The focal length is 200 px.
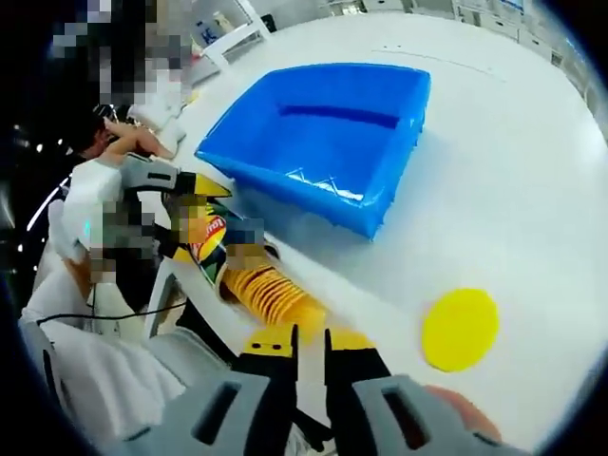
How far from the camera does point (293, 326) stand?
94 millimetres

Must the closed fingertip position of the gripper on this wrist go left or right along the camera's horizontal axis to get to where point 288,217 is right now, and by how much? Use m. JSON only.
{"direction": "left", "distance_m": 0.036}

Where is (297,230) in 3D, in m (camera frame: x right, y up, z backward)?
(-0.015, -0.002, -0.186)

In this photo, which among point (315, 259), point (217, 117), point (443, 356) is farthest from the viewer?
point (217, 117)

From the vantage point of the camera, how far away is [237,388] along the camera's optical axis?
4.4 cm

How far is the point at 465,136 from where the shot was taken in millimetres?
152

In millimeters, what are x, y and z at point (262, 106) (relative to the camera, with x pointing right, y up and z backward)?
(-77, 184, -255)

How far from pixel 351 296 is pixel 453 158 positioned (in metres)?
0.16

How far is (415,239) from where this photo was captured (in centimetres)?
14.4

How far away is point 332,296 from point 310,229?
64 millimetres

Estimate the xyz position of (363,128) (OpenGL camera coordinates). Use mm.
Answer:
(55, 111, -199)

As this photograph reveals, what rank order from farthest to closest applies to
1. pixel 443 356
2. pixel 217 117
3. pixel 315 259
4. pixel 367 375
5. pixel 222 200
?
pixel 217 117 > pixel 222 200 > pixel 315 259 > pixel 443 356 > pixel 367 375

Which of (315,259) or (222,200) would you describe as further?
(222,200)

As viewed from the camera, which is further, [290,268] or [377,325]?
[290,268]

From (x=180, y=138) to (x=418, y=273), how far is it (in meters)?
0.60

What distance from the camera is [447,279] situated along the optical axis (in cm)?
12.4

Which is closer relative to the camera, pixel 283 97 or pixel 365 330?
pixel 365 330

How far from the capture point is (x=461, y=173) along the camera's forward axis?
0.14 meters

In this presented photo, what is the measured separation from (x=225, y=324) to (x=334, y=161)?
0.675 ft

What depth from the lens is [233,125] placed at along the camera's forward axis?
0.23 m

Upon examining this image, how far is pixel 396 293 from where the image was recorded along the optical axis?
13.6 cm

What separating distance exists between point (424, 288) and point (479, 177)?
0.12 metres

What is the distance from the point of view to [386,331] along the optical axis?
129mm

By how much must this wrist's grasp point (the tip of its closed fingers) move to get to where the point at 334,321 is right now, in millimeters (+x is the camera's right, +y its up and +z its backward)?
(5, -18, -18)

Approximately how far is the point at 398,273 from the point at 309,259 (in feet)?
0.25

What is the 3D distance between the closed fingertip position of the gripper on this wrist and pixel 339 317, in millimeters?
25

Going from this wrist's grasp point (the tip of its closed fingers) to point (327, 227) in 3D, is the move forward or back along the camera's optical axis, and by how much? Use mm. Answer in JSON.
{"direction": "forward", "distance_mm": 49}
